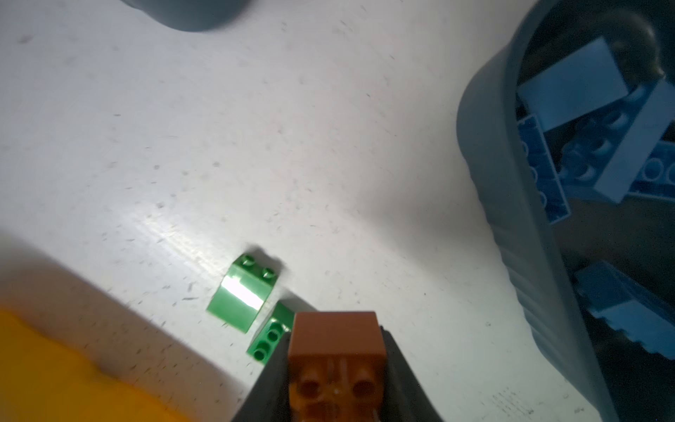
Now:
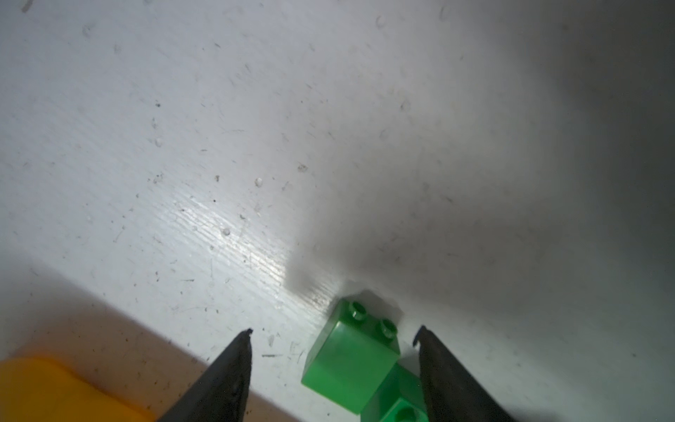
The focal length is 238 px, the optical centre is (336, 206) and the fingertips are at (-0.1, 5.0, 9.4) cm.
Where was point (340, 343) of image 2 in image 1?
[233, 279]
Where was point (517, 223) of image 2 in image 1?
[350, 206]
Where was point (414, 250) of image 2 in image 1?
[289, 222]
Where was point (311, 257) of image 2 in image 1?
[222, 225]
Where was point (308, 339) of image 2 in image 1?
[217, 285]
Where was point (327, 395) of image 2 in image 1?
[225, 319]
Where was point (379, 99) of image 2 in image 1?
[266, 125]
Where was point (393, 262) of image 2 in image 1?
[276, 230]
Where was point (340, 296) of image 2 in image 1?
[240, 254]
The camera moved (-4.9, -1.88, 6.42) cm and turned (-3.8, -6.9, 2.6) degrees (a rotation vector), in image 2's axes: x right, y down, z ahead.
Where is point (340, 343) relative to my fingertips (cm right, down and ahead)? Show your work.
In image 1: (233, 279)
Lens distortion: small
Corrected for the turn = (233, 279) rotated by (3.8, 6.9, -2.6) degrees = (270, 263)
Shift in y = 263 - 343 = -80 px
Pixels from centre = 263 - 206 = 57 px
Depth = (focal length * move down - pixels from centre * move ahead) / shift = (238 * (-1.88) - 57 * 6.42) / (-80) = (-447.44 - 365.94) / (-80) = -813.38 / (-80) = 10.2 cm
Right of the camera ≈ 0.2 cm
Down from the camera ≈ 5.5 cm
From the fingertips = (right, down, depth) - fingertips = (0.2, 5.5, 10.2) - (-0.1, 5.0, 9.4) = (0.3, 0.5, 0.8) cm
Between the fingers? yes
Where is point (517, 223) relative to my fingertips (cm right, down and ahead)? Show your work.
In image 1: (350, 206)
Lens distortion: small
Corrected for the turn = (350, 206) rotated by (3.8, 6.9, -2.6) degrees = (379, 189)
Shift in x = 379 - 517 = -138 px
Pixels from centre = 379 - 336 = 43 px
Depth = (focal length * move right - pixels from centre * move ahead) / shift = (238 * (-4.9) - 43 * 6.42) / (-138) = (-1166.2 - 276.06) / (-138) = -1442.26 / (-138) = 10.5 cm
Right of the camera = (x - centre x) * depth / focal length = (517 - 336) * 10.5 / 238 = 8.0 cm
Down from the camera = (y - centre y) * depth / focal length = (223 - 206) * 10.5 / 238 = 0.8 cm
From the fingertips = (right, down, depth) - fingertips = (8.0, 0.8, 10.5) - (-0.1, 5.0, 9.4) = (8.1, -4.2, 1.1) cm
Between the fingers? no
